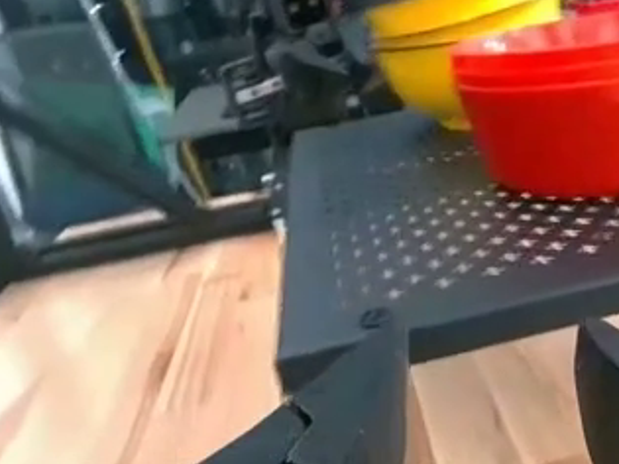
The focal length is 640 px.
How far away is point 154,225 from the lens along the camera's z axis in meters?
0.795

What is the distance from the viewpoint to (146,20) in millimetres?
2922

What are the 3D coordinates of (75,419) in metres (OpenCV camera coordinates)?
(-0.159, 0.131, 0.482)

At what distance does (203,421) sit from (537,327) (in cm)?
30.9

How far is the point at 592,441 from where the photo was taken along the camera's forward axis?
0.291 ft

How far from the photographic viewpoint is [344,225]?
0.264m

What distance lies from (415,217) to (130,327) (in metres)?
0.413

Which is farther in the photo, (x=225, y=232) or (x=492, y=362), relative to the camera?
(x=225, y=232)

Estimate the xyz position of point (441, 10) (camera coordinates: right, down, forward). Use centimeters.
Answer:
(6.8, -11.4, 32.3)

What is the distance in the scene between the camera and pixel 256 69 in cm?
57.1

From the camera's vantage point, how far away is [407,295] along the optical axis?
0.194 m

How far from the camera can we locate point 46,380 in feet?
1.801

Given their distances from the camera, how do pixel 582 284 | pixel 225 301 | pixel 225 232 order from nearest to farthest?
pixel 582 284, pixel 225 301, pixel 225 232

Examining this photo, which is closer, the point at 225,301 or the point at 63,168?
the point at 225,301

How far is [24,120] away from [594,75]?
0.668 metres

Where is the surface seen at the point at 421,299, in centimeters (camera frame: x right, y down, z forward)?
(3.4, 2.0, 18.9)

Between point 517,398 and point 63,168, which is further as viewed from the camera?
point 63,168

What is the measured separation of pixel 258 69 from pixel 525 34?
0.316 metres

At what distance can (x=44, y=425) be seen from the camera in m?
0.484

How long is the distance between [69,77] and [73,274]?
169.2 centimetres

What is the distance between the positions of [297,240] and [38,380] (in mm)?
377

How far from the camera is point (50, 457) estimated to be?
445 millimetres

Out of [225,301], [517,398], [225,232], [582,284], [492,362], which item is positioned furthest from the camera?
[225,232]
